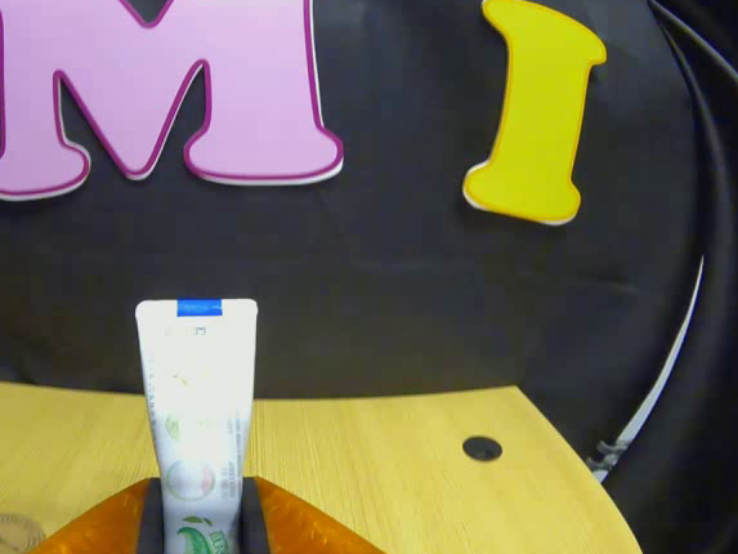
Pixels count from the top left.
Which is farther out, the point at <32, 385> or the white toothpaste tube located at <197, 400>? The point at <32, 385>
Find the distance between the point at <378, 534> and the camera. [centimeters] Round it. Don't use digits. Thirty-three centimetres
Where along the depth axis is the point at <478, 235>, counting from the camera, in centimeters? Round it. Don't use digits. Forty-seven centimetres
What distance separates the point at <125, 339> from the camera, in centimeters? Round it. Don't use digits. Forty-three centimetres
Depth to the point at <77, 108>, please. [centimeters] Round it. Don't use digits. Twenty-eight centimetres
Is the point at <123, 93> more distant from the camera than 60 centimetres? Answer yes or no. No
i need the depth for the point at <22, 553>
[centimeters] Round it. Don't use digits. Eighteen centimetres
